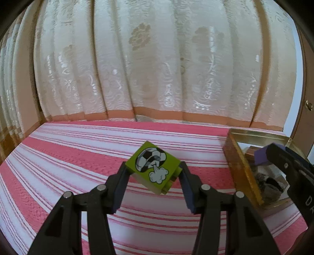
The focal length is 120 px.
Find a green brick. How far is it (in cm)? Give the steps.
Pixel: (153, 166)
Edge pixels: (133, 154), (174, 181)
Span in pixels = sqrt((174 - 133)**2 + (181 - 154)**2) = 49 px
True span ~ 4.3 cm
Depth = focal length * true span / span in pixels = 120 * 4.3 / 49 = 10.5 cm
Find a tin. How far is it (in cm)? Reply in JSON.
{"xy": [241, 172], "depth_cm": 15.4}
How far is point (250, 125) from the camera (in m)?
0.346
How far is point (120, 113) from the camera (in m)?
0.371
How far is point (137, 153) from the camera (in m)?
0.105
